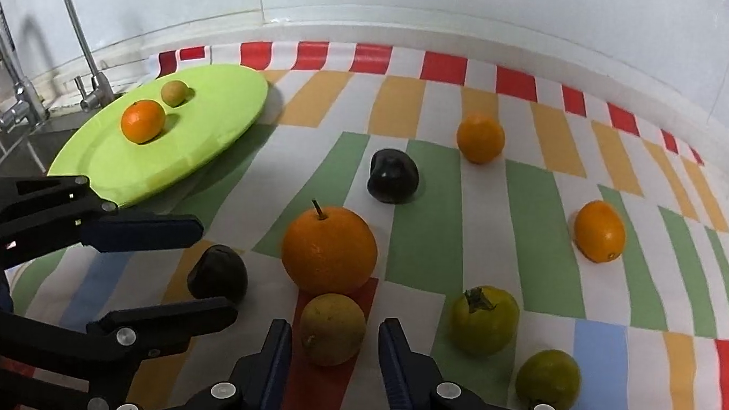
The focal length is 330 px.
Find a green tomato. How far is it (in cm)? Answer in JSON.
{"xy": [486, 314], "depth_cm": 11.0}
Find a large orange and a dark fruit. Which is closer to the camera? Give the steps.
Large orange: at (328, 246), depth ≈ 12.5 cm
Dark fruit: at (394, 174), depth ≈ 16.6 cm
Compare the depths: 12.5 < 16.6
Closer: large orange
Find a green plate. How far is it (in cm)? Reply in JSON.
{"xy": [125, 171], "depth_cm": 21.8}
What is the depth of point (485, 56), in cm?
26.9
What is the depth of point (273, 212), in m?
0.182
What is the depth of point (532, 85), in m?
0.259
